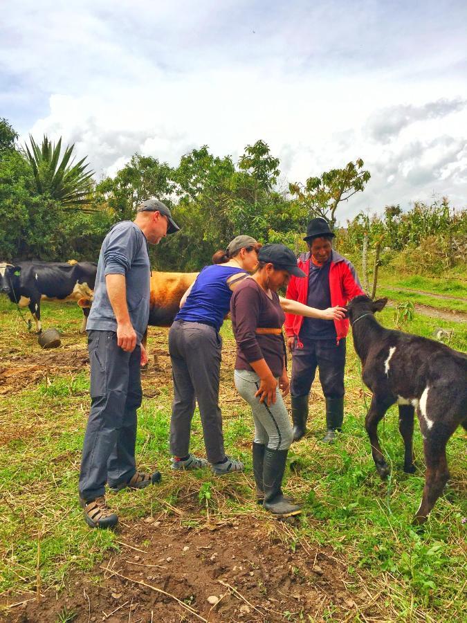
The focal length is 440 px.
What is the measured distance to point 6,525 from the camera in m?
3.05

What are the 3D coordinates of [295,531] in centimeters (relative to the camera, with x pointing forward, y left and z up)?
(293, -41, -148)

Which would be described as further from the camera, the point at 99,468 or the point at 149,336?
the point at 149,336

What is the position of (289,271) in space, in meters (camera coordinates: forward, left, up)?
(2.92, -0.37, 0.27)

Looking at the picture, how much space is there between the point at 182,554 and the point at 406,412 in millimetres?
2113

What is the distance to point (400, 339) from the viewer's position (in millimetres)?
3545

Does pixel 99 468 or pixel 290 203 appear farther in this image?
pixel 290 203

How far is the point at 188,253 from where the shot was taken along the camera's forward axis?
17.3 meters

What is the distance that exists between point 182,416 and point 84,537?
4.01 ft

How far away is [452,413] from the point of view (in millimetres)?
2877

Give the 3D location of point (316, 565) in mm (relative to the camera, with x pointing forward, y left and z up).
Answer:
(2617, -497, -1519)

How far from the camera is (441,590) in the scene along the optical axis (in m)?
2.37

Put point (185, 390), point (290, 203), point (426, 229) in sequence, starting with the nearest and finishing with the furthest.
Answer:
1. point (185, 390)
2. point (290, 203)
3. point (426, 229)

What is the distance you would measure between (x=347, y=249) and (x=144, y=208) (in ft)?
61.0

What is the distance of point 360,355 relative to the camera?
3971 millimetres

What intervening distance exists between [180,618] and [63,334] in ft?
29.4

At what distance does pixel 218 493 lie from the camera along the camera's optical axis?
3.44 meters

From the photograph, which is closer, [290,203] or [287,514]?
[287,514]

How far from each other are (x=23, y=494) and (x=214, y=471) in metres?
1.54

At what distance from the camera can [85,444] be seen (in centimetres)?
302

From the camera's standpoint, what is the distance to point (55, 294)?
11.1 metres

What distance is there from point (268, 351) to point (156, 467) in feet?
5.72

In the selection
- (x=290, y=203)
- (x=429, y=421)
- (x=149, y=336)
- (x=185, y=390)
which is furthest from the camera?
(x=290, y=203)
